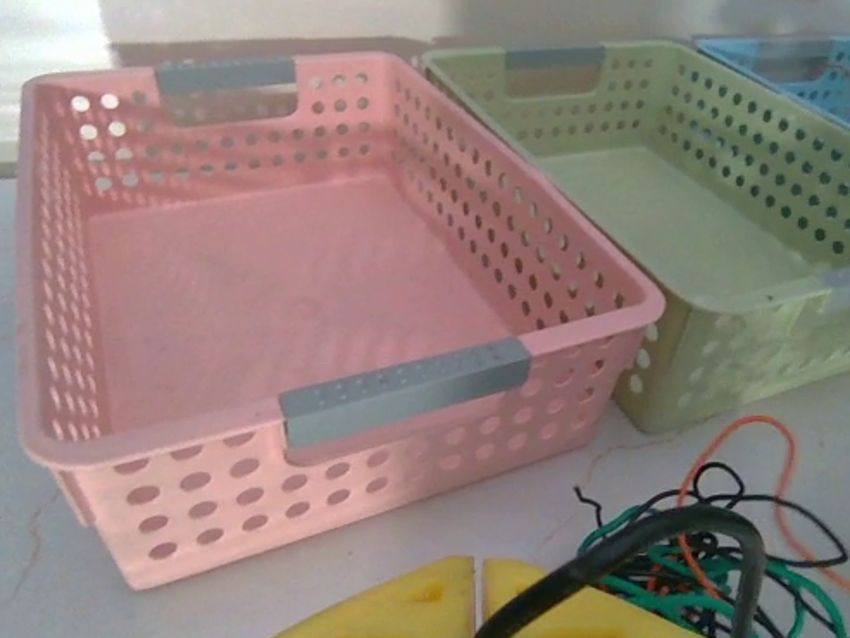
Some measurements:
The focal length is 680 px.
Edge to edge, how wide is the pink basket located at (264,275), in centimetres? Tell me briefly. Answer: 21.4 centimeters or so.
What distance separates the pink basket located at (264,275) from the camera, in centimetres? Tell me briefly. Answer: 37.2 centimeters, roughly.
